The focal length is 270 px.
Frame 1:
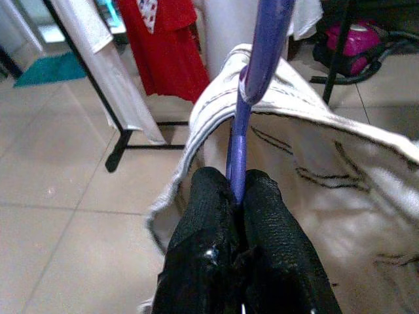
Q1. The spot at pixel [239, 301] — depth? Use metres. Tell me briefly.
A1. 0.062m.

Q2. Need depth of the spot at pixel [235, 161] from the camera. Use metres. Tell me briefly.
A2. 0.086m.

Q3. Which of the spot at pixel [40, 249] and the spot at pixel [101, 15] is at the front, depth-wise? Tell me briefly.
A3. Looks like the spot at pixel [101, 15].

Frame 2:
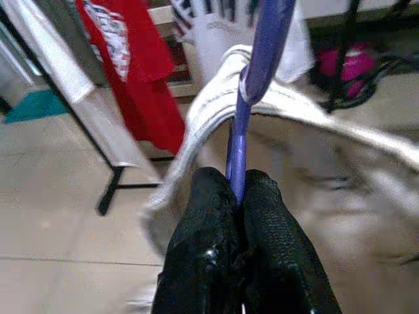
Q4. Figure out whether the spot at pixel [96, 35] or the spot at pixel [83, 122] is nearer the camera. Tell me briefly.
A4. Looks like the spot at pixel [96, 35].

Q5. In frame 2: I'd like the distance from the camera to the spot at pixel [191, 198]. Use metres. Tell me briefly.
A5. Approximately 0.074m.

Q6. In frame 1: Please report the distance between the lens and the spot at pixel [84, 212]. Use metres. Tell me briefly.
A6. 0.916m from the camera.

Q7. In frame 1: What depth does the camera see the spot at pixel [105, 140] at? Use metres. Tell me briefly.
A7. Around 1.116m.

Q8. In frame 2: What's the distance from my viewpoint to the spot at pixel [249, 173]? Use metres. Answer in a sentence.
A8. I'd say 0.085m.

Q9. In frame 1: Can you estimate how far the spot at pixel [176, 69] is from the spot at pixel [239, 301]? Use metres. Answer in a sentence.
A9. They're about 0.782m apart.

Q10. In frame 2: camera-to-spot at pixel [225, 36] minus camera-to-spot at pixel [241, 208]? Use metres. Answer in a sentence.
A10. My estimate is 0.568m.

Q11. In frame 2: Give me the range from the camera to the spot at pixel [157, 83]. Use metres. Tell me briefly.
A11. Roughly 0.636m from the viewpoint.

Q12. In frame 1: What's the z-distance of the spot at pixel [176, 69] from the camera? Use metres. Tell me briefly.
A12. Maybe 0.782m.

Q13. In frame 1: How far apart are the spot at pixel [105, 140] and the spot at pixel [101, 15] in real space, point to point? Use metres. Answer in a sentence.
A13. They're about 0.560m apart.

